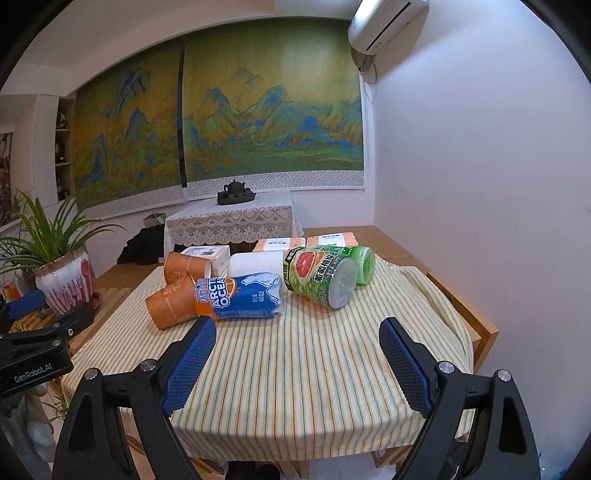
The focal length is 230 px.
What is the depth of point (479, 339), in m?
0.260
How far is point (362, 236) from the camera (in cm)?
164.7
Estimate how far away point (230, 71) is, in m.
1.335
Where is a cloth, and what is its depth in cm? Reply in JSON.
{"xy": [208, 222], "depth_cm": 112.7}
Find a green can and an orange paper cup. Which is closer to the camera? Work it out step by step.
Green can: pixel (323, 276), depth ~ 31.3 cm
Orange paper cup: pixel (179, 265), depth ~ 40.0 cm
Comparison: 31.3 < 40.0
Answer: green can
